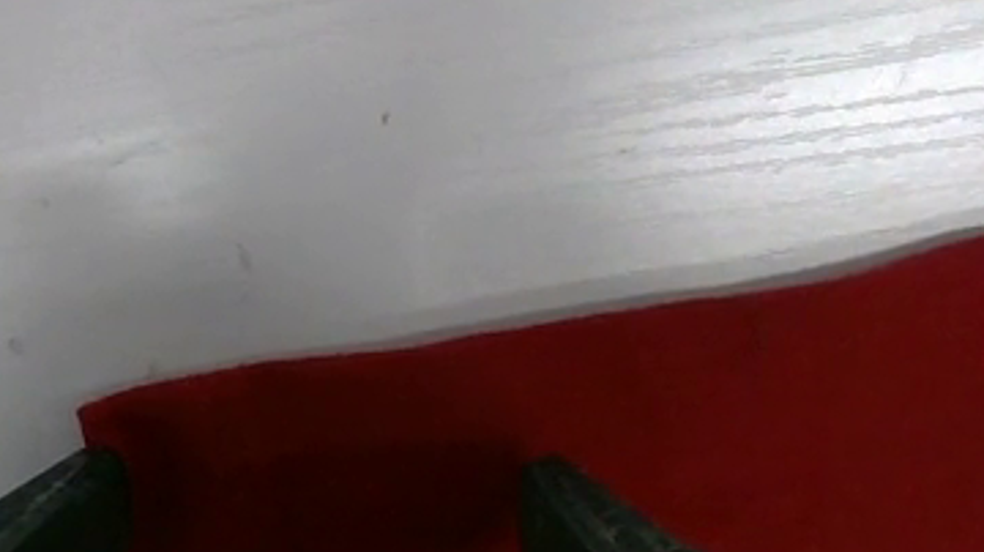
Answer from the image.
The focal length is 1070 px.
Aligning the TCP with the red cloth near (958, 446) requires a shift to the right.
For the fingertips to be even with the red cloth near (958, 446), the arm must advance 0.007 meters.
